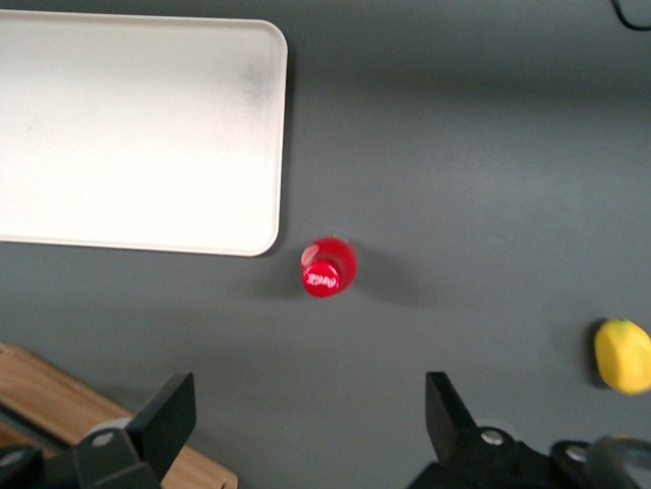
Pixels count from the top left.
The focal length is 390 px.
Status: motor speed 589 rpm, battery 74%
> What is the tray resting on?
The tray is resting on a grey surface.
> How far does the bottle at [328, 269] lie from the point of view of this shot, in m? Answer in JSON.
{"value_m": 0.281}
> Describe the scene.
A grey surface is seen from above, with a large whitish tray at the upper left and a small red item with white lettering near the middle. A yellow, rounded object sits at the right. Black gripper parts and a piece of wood show along the bottom edge.
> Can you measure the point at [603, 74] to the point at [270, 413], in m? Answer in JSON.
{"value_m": 0.555}
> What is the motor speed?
589 rpm
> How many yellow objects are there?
One
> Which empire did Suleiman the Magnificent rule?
Suleiman the Magnificent ruled the Ottoman Empire.
